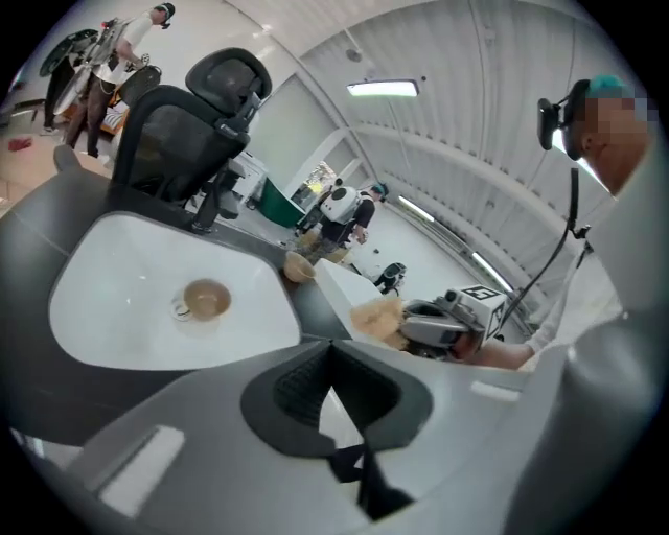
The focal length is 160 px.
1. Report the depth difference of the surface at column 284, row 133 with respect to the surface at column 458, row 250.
Approximately -0.67 metres
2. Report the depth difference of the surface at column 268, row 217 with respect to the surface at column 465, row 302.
Approximately 2.81 metres
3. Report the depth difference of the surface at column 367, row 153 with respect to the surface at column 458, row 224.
Approximately 0.61 metres
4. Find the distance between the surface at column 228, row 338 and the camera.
Approximately 0.22 metres
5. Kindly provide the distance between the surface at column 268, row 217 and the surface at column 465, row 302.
Approximately 3.30 metres
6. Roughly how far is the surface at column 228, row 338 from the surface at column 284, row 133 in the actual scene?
Approximately 3.71 metres
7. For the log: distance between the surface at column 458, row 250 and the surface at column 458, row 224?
Approximately 0.78 metres
